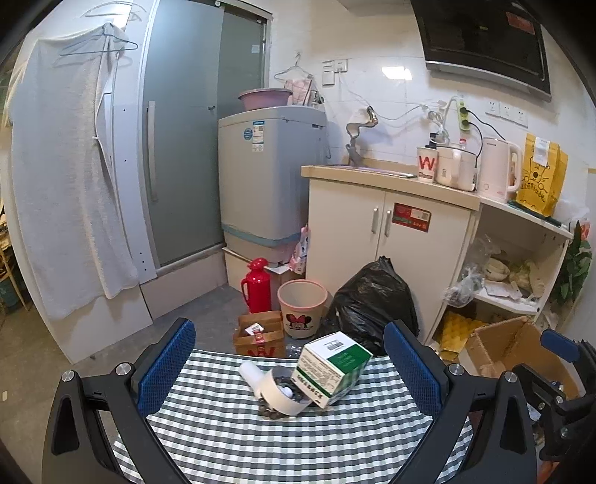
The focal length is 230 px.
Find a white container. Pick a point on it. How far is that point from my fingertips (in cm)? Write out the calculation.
Where the fingertips would meet: at (288, 315), depth ≈ 13.1 cm
White container: at (301, 298), depth ≈ 113.5 cm
Forward = object depth − fingertip depth = 113.5 − 13.1 = 100.4 cm
Right of the fingertips ≈ 5.9 cm
Down from the fingertips ≈ 17.8 cm
Straight-line distance = √(forward² + right² + down²) = √(100.4² + 5.9² + 17.8²) = 102.1 cm
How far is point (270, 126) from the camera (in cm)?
87.1
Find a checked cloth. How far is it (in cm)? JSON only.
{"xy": [208, 424], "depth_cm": 26.5}
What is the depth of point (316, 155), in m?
1.112
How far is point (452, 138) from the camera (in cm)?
80.5
